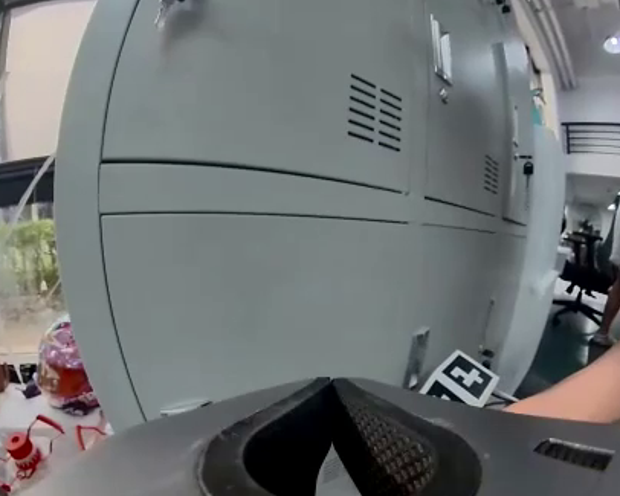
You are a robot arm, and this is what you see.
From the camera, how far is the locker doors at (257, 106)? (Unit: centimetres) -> 15.0 cm.
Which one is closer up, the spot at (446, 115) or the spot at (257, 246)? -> The spot at (257, 246).
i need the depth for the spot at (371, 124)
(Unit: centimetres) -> 20.0 cm.
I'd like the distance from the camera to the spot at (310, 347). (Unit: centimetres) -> 20.2 cm.
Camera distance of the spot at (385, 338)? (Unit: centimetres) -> 25.6 cm.
